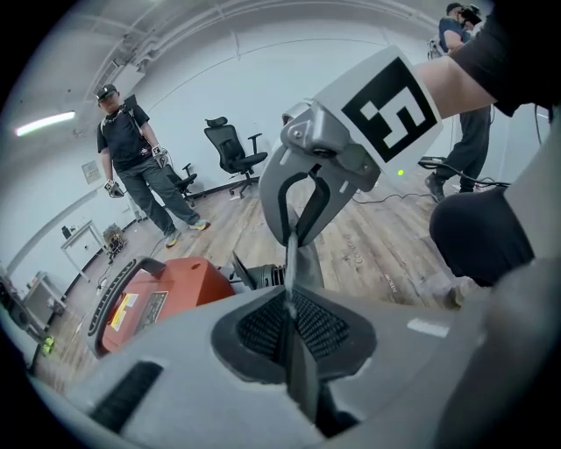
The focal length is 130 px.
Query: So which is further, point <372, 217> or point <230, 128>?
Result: point <230, 128>
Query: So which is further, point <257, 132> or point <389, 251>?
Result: point <257, 132>
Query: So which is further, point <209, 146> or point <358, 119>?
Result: point <209, 146>
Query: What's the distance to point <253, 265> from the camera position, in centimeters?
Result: 75.2 cm
